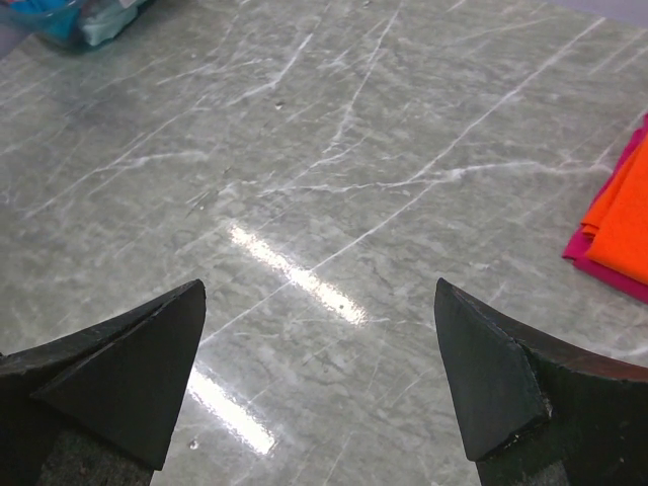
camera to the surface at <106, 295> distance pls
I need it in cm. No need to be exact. 43 centimeters
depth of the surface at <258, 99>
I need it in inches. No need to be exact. 20 inches
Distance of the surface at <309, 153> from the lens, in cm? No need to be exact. 46 centimeters
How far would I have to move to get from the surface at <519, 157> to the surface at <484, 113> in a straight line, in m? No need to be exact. 0.07 meters
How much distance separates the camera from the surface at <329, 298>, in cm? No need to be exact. 39 centimeters
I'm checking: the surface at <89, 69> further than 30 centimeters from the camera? yep
